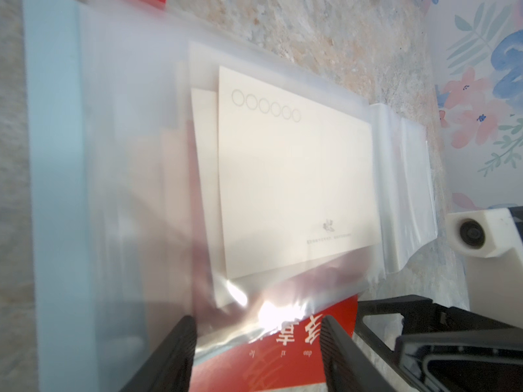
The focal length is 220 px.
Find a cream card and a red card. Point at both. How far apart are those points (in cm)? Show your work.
Cream card: at (299, 196), depth ≈ 12.4 cm
Red card: at (279, 361), depth ≈ 13.1 cm
Difference across the image ≈ 9.3 cm
Depth difference = 13.1 - 12.4 = 0.7 cm
Distance = √(difference across the image² + depth difference²) = √(9.3² + 0.7²) = 9.3 cm
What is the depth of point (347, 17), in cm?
22.9
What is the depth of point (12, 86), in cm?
7.2
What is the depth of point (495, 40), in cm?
41.2
